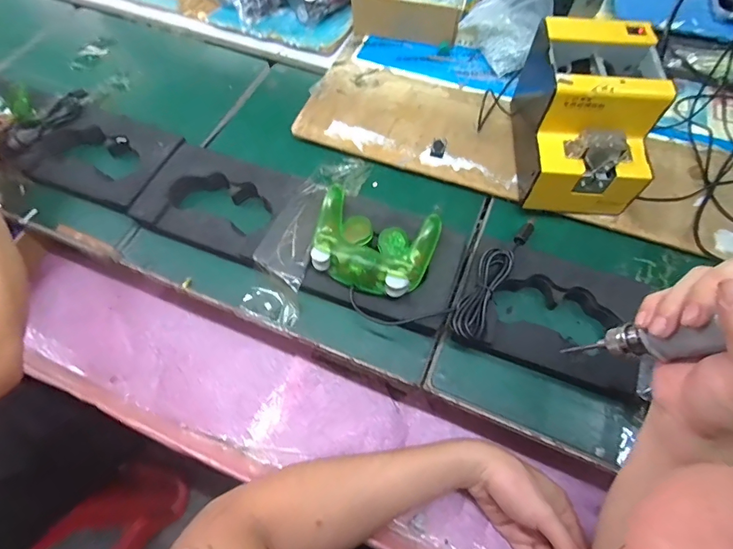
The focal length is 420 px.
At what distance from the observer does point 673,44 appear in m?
0.632

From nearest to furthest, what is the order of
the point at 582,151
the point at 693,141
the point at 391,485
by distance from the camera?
the point at 391,485
the point at 582,151
the point at 693,141

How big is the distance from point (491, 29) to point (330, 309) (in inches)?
20.16

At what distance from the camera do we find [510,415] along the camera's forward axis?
439 millimetres

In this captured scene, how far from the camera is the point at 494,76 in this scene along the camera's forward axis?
636mm

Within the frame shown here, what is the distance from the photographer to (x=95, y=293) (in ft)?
2.024

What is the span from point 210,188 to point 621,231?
0.522m

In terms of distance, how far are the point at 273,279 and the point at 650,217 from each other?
0.471m

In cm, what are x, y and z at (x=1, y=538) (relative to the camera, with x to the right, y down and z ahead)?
(-46.0, 33.1, 57.4)

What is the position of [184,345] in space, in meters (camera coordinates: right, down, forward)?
(-0.245, 0.094, 0.588)

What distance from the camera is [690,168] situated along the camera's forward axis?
1.807 feet

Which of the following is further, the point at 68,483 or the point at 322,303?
the point at 68,483

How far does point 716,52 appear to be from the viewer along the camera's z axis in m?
0.607

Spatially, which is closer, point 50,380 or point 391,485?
point 391,485

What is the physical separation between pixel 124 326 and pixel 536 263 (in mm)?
548

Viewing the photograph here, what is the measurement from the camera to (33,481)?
593 millimetres

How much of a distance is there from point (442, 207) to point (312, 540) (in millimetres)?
390

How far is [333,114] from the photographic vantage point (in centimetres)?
61.2

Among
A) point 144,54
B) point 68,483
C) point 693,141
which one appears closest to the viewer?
point 693,141

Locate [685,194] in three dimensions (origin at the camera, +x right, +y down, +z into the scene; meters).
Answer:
(0.411, -0.104, 0.526)

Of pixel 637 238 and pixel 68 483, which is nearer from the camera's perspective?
pixel 637 238

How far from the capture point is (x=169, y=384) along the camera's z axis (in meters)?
0.564

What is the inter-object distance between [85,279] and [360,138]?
0.446 m
